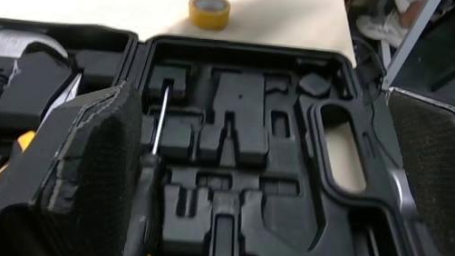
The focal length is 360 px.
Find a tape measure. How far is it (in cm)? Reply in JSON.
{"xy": [209, 9], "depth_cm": 36.8}
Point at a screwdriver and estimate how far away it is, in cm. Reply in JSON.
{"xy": [145, 224], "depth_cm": 20.1}
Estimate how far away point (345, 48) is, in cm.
38.4
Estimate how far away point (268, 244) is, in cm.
20.9
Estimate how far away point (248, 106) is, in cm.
28.1
